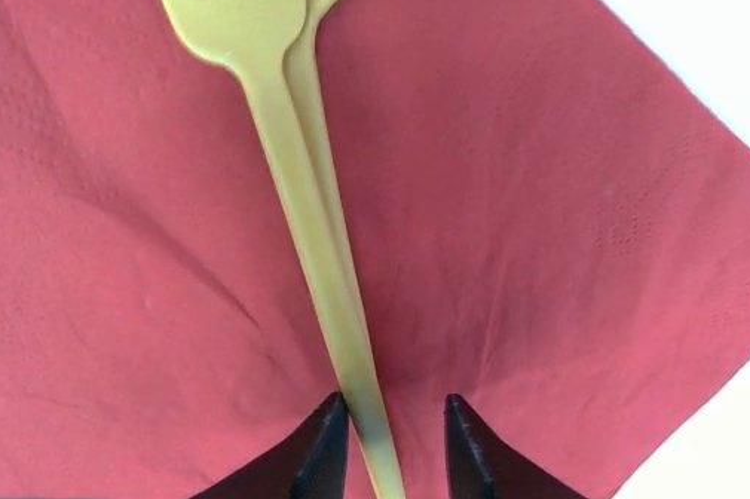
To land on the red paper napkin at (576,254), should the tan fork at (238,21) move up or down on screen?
down

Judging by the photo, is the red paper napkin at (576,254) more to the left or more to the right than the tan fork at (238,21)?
right

